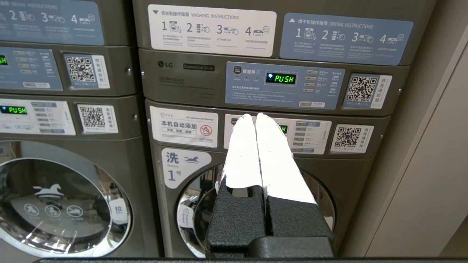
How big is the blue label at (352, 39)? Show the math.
Actual span ≈ 28.5 cm
Edges: (282, 35), (406, 43)
Span in pixels = √((406 - 282)² + (43 - 35)²) = 124 px
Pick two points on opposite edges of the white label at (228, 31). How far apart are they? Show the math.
Actual span ≈ 28.2 cm
Edges: (149, 27), (274, 34)
Span in pixels = √((274 - 149)² + (34 - 27)²) = 125 px
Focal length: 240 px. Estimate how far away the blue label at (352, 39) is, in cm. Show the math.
Distance = focal length × actual span / span in pixels = 240 × 28.5 / 124 = 55.2 cm
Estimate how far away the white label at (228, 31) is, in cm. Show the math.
Distance = focal length × actual span / span in pixels = 240 × 28.2 / 125 = 54.1 cm
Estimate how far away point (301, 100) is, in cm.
59.3
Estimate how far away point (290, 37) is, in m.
0.525
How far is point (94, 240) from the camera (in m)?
0.900
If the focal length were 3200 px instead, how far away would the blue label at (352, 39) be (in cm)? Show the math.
Distance = focal length × actual span / span in pixels = 3200 × 28.5 / 124 = 735.5 cm
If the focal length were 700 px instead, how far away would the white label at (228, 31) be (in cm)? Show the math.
Distance = focal length × actual span / span in pixels = 700 × 28.2 / 125 = 157.9 cm
